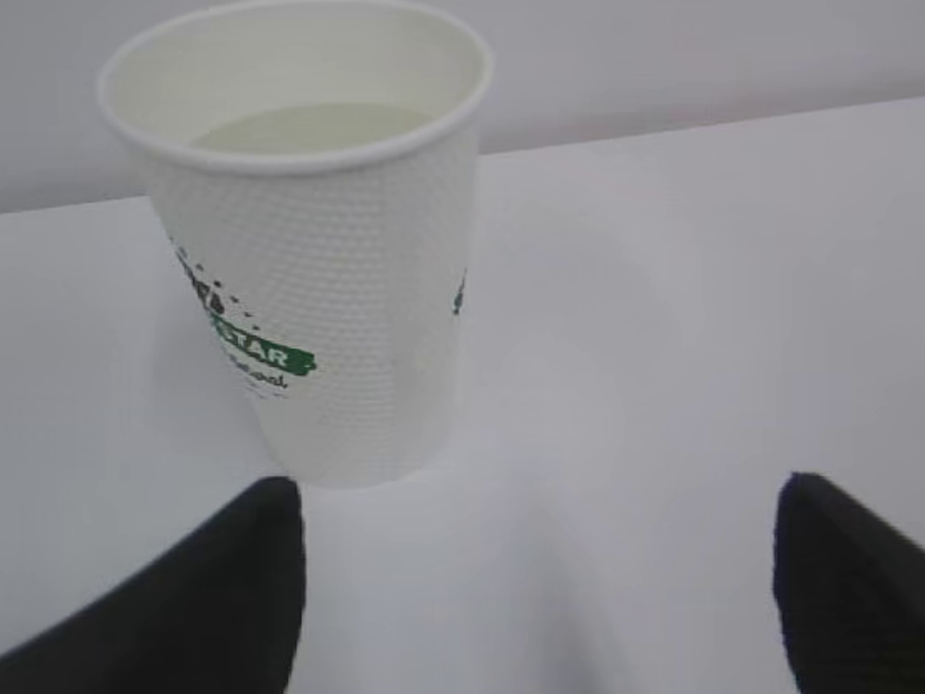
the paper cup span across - 7.4 cm
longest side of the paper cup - 11.6 cm
